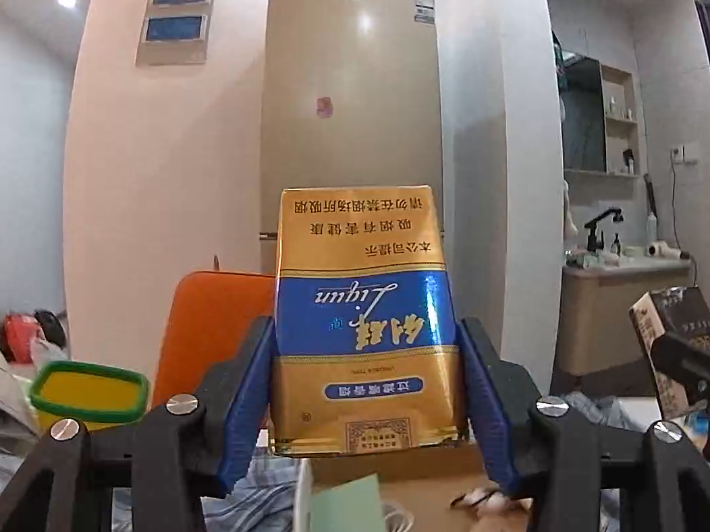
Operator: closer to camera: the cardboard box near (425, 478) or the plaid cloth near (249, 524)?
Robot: the plaid cloth
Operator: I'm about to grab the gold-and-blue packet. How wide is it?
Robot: 5 centimetres
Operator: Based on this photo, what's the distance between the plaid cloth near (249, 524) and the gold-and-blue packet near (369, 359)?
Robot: 31 centimetres
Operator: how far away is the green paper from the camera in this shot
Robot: 29 centimetres
